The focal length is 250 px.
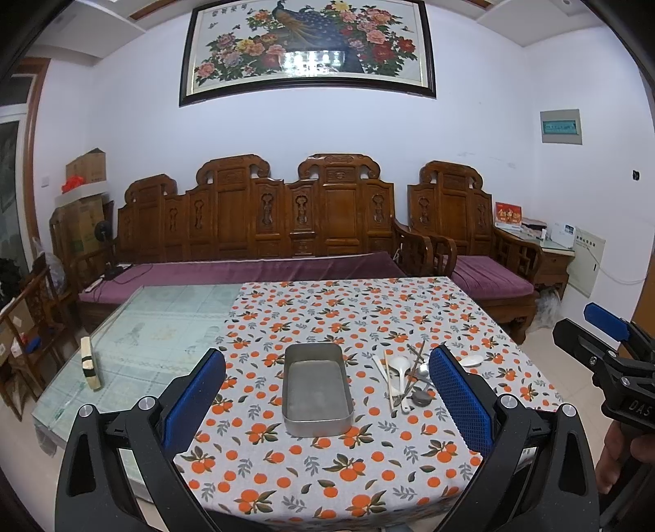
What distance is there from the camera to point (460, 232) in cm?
159.5

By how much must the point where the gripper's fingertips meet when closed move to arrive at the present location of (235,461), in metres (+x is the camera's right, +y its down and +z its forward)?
(-0.154, 0.272, 0.189)

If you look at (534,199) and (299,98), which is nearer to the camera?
(299,98)

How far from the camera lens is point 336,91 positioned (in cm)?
131.9

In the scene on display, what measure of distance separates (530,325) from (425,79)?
180.4 cm

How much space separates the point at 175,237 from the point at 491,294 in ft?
6.524

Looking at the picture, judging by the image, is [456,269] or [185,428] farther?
[456,269]

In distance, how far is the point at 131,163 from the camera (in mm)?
1389

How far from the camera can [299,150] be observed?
147.3cm

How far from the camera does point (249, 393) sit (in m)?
0.471

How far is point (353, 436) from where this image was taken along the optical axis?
1.247ft

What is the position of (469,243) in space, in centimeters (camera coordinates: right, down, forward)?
(102.7, -25.3, 159.4)

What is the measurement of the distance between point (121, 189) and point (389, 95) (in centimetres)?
216.7

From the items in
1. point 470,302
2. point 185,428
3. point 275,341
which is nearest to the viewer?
point 185,428

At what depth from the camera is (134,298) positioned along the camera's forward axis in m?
0.829

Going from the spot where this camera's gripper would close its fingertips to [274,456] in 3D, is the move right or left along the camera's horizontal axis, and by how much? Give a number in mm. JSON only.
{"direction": "left", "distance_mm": 87}

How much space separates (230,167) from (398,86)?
126.9 centimetres

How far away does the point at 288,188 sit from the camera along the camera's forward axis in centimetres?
152.1

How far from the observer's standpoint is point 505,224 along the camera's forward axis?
1561 millimetres

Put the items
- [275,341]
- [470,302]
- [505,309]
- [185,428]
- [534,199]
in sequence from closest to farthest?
1. [185,428]
2. [275,341]
3. [470,302]
4. [505,309]
5. [534,199]

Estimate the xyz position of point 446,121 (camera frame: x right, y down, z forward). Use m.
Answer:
(0.853, -1.119, 1.389)

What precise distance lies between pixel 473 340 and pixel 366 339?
12.12 inches

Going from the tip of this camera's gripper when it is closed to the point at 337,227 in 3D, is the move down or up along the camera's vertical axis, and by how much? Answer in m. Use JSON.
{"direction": "up", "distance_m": 0.355}

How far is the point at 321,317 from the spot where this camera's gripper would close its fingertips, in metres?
0.619

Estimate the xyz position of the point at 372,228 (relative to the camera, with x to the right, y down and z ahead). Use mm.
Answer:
(290, -320, 1576)

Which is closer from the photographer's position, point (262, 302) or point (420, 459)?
point (420, 459)

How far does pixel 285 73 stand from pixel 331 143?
615mm
